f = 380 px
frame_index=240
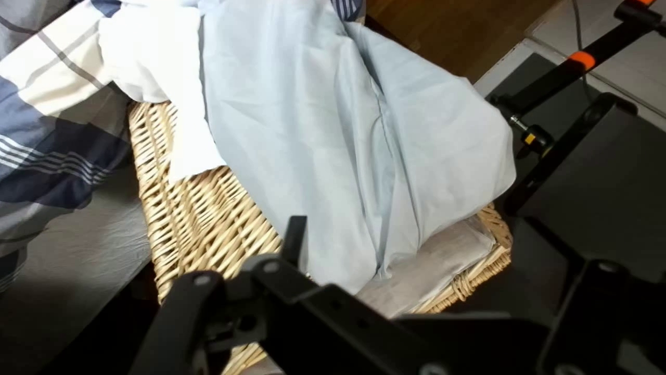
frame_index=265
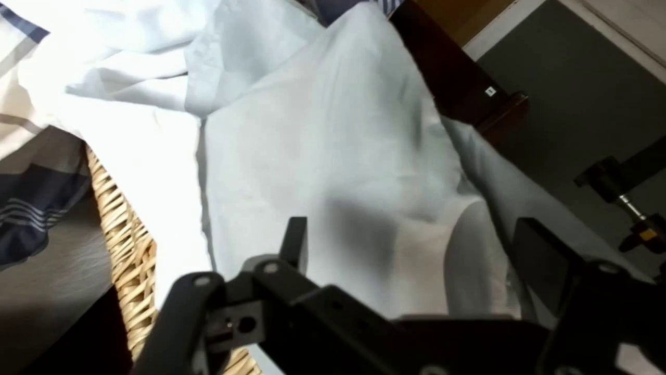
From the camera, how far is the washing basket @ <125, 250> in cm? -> ~38.7 centimetres
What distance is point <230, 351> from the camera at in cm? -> ~11.6 centimetres
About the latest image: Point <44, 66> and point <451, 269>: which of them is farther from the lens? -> point <44, 66>
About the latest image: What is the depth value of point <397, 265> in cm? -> ~17.3 centimetres
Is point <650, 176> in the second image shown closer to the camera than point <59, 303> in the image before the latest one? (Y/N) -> Y
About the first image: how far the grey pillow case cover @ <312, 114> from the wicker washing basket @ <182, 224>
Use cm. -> ~25.3 centimetres
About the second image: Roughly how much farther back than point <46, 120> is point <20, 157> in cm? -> ~5.9 centimetres
